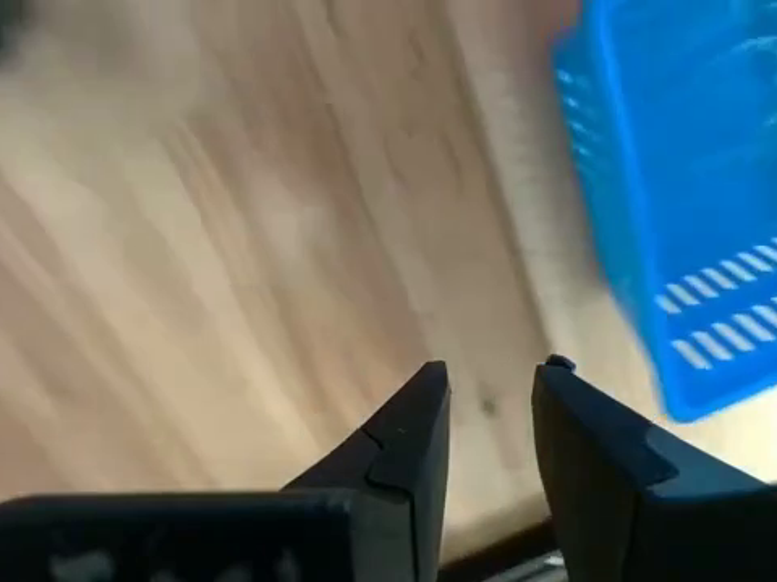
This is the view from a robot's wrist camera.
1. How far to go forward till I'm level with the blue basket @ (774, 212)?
149 mm
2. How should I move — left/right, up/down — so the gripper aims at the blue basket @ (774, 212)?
146 mm to the right, 5 mm up
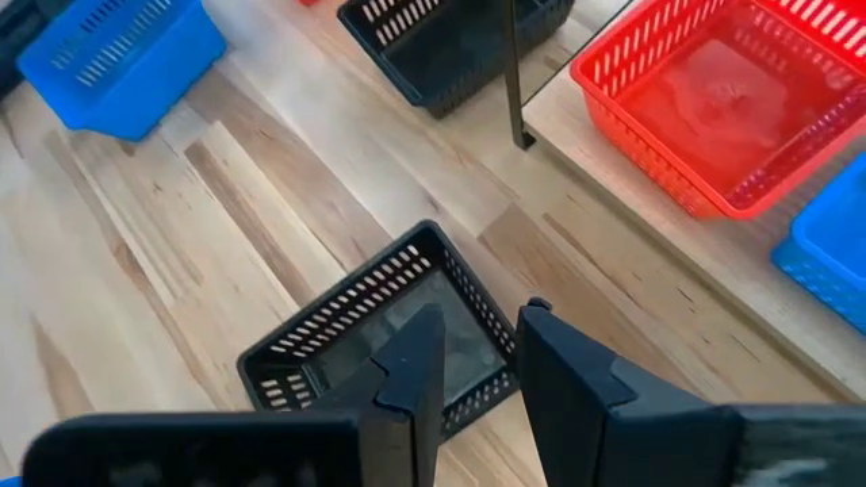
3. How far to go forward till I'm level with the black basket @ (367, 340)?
175 mm
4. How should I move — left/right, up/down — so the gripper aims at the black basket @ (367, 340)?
63 mm to the left, 119 mm down
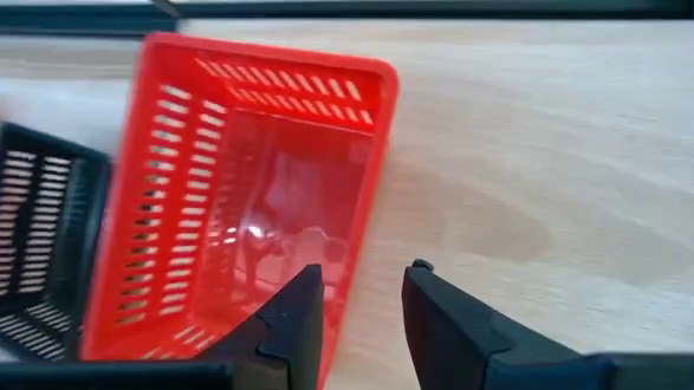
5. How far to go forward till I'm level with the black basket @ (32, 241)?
184 mm
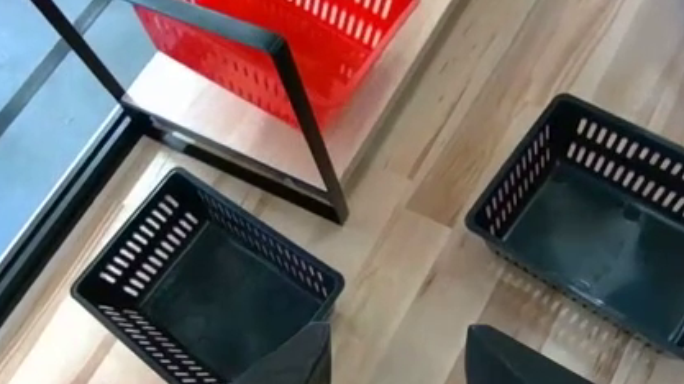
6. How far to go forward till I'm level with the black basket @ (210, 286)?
270 mm
